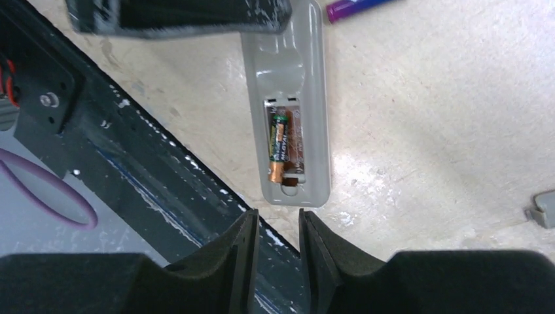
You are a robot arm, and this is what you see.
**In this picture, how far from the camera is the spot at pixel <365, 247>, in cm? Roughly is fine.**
22

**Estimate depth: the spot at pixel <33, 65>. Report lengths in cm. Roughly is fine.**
24

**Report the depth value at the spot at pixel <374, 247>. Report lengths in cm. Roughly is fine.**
21

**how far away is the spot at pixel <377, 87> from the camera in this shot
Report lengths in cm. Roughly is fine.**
17

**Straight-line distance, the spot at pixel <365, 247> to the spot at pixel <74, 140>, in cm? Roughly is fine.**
28

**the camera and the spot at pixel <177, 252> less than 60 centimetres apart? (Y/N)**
Y

